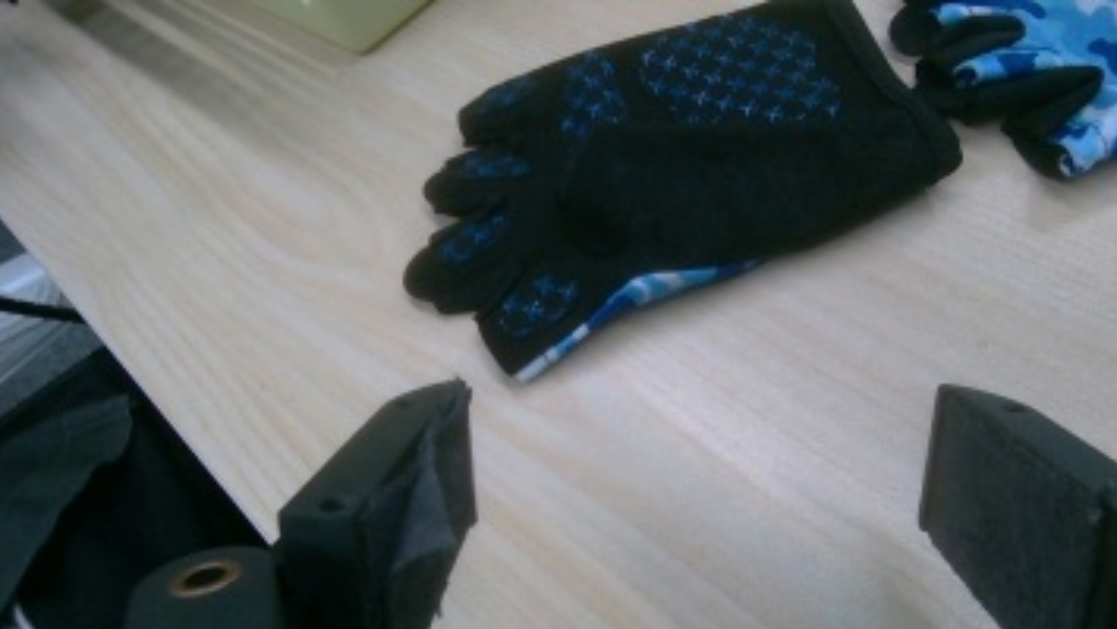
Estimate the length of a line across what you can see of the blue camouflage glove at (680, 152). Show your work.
True size: about 12.8 cm
Endpoints: (404, 282), (883, 58)
Apparent size = sqrt((883 - 404)^2 + (282 - 58)^2) = 529 px
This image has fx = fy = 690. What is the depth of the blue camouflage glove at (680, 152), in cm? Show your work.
Depth = focal length * true size / apparent size = 690 * 12.8 / 529 = 16.7 cm
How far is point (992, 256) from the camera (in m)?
0.148
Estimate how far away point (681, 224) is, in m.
0.155
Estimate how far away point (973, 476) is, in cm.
8.7
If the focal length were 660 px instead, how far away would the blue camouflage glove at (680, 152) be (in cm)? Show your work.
Depth = focal length * true size / apparent size = 660 * 12.8 / 529 = 16.0 cm
